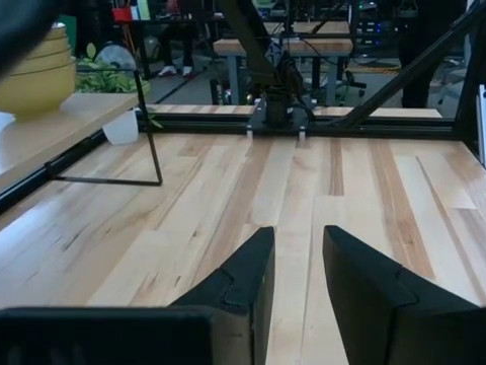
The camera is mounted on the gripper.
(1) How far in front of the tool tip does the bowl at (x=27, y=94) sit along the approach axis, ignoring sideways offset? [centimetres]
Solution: 27.5 centimeters
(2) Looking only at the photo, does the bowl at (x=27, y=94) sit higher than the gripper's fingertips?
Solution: yes
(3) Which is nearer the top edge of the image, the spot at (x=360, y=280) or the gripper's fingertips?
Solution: the gripper's fingertips
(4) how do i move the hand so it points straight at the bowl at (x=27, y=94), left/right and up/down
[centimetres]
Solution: 28.1 centimeters left / 2.7 centimeters up
